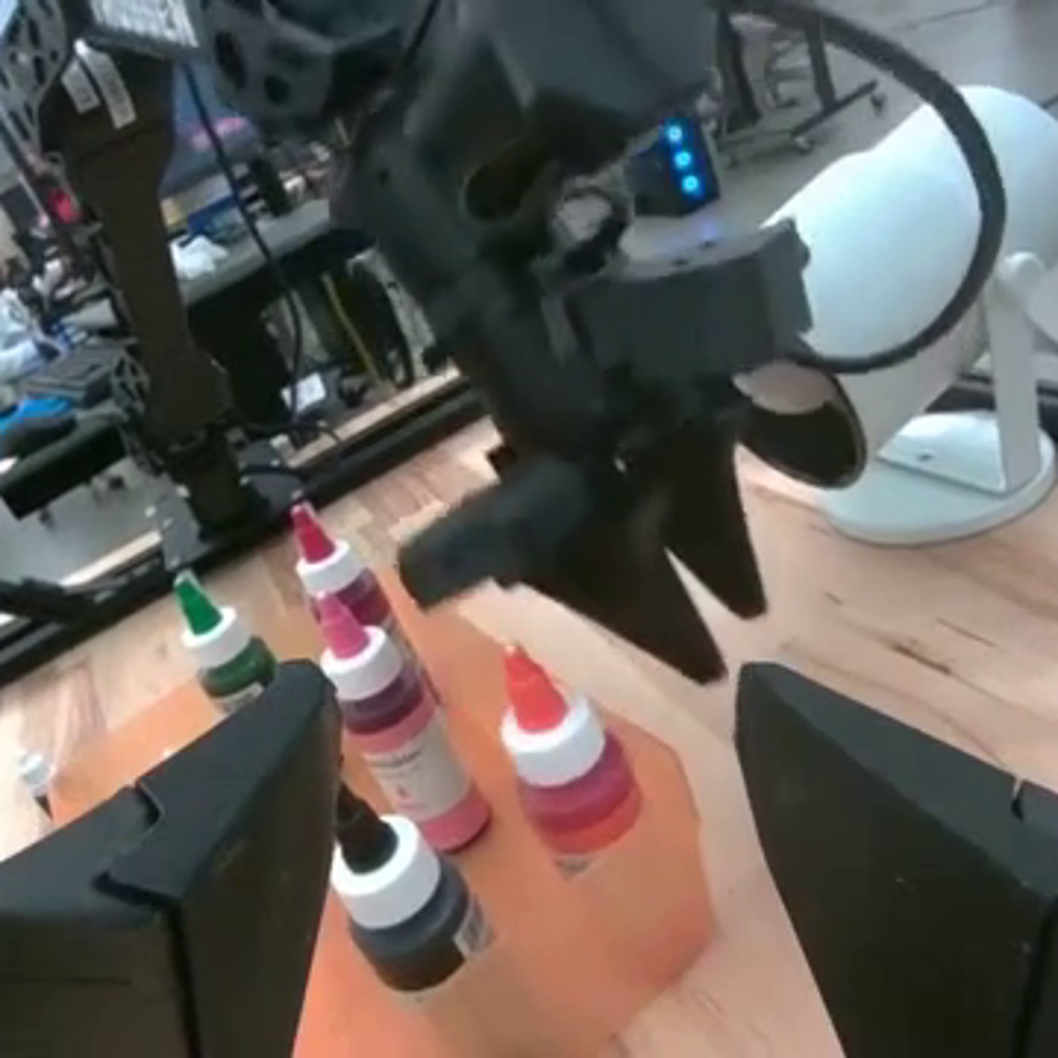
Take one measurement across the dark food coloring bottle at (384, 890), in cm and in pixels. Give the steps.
Physical size ≈ 2.7 cm
Edge pixels: (350, 915), (436, 854)
Apparent size = sqrt((436 - 350)^2 + (915 - 854)^2) = 105 px
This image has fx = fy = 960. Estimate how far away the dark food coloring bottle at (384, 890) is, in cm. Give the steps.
Depth = focal length * physical size / apparent size = 960 * 2.7 / 105 = 24.7 cm
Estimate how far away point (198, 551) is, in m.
0.757
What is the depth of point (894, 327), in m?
0.358
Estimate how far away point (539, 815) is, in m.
0.277
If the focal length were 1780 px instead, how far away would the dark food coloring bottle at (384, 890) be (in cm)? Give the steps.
Depth = focal length * physical size / apparent size = 1780 * 2.7 / 105 = 45.8 cm
